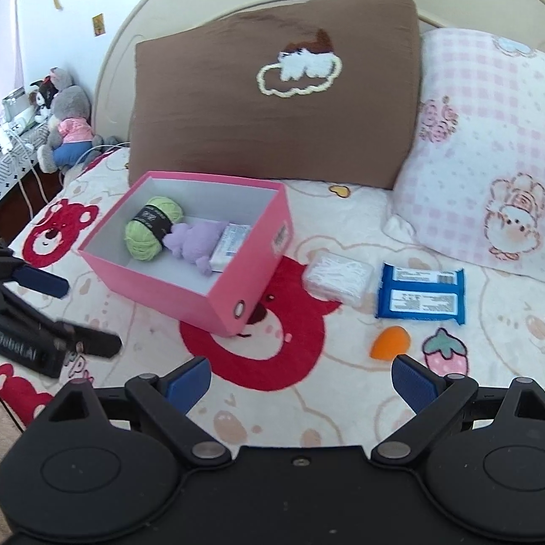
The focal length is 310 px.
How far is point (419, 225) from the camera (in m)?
0.434
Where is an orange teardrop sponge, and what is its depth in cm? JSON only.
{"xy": [389, 342], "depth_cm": 35.4}
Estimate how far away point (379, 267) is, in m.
0.444
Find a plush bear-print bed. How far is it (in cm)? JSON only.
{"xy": [346, 402], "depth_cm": 34.1}
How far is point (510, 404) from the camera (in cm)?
6.7
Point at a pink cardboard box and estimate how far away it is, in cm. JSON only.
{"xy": [248, 288], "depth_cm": 39.3}
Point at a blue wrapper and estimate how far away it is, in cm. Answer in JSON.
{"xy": [421, 296], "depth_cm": 39.2}
